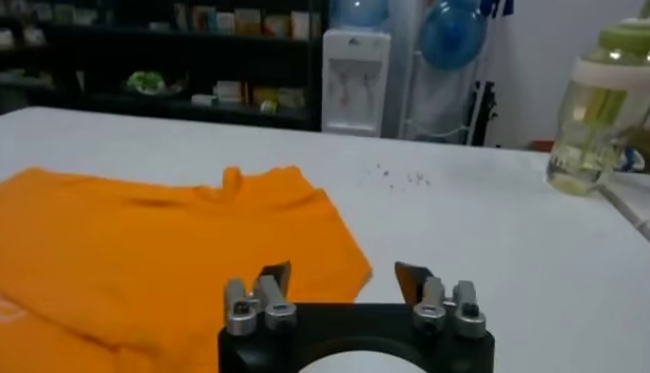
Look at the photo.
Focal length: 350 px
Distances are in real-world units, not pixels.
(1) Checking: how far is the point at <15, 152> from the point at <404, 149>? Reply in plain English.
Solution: The real-world distance between the point at <15, 152> and the point at <404, 149> is approximately 71.1 cm.
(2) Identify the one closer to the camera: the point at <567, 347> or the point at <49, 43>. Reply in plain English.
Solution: Looking at the point at <567, 347> and the point at <49, 43>, what sits nearer the lens is the point at <567, 347>.
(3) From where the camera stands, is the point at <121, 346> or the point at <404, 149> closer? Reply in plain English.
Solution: Of the two, the point at <121, 346> and the point at <404, 149>, the one nearest the camera is the point at <121, 346>.
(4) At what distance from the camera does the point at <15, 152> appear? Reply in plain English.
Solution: From the lens, the point at <15, 152> is about 62.9 cm away.
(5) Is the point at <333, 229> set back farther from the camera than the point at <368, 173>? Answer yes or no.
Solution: no
